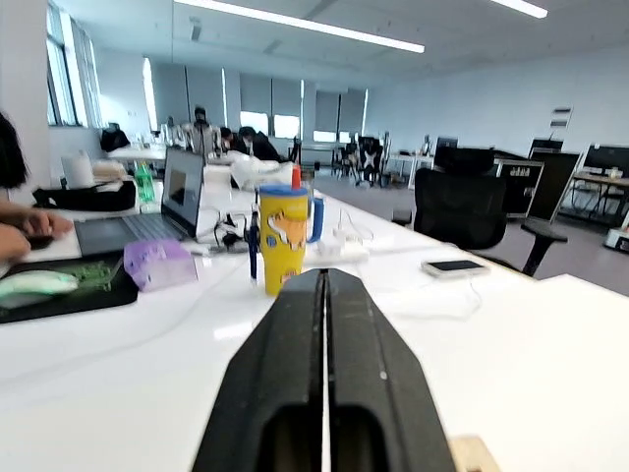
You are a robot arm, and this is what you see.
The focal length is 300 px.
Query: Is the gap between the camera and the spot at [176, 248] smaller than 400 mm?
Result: no
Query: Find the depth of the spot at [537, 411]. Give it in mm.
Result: 346 mm
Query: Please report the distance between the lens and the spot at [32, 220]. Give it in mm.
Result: 750 mm
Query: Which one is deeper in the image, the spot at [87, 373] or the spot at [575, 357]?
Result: the spot at [575, 357]
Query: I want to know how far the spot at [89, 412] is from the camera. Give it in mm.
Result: 315 mm
